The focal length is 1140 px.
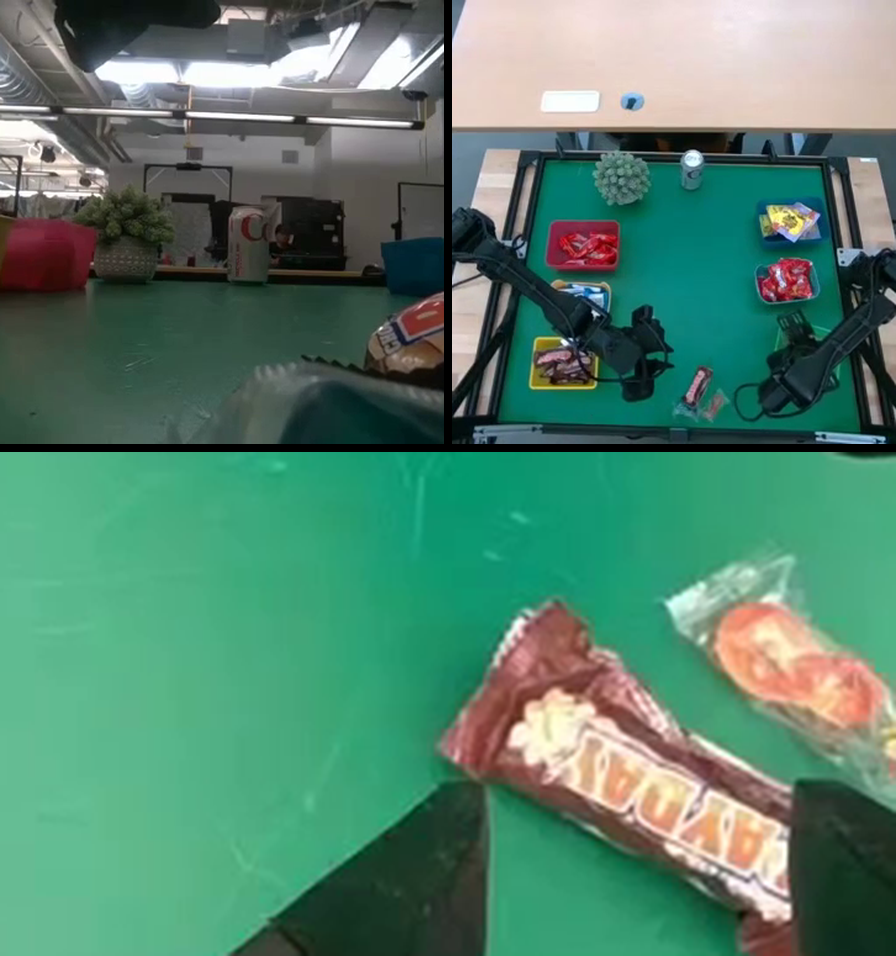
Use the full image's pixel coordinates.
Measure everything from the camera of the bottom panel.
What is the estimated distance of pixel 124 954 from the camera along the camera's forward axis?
22.7 centimetres

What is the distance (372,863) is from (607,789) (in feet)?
0.53

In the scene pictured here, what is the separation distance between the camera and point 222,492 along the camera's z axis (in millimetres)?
277

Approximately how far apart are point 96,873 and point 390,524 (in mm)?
109

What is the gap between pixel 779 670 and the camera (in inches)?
10.99

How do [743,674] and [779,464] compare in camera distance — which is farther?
[779,464]

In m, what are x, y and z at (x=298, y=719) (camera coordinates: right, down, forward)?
(-0.033, 0.003, 0.255)

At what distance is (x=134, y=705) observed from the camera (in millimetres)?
249

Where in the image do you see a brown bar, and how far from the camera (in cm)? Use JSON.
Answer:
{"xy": [641, 779], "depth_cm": 24.3}

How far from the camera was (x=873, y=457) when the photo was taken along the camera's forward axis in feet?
1.07

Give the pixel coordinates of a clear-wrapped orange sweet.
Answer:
(817,684)

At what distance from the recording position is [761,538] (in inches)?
11.98

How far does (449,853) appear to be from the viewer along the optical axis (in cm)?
8.9

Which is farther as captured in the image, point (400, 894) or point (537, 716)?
point (537, 716)

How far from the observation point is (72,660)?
9.89 inches

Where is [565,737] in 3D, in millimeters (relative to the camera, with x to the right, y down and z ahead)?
(26, 7, 247)

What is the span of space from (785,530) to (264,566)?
143mm

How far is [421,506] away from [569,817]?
0.09 meters

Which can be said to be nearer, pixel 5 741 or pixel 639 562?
pixel 5 741
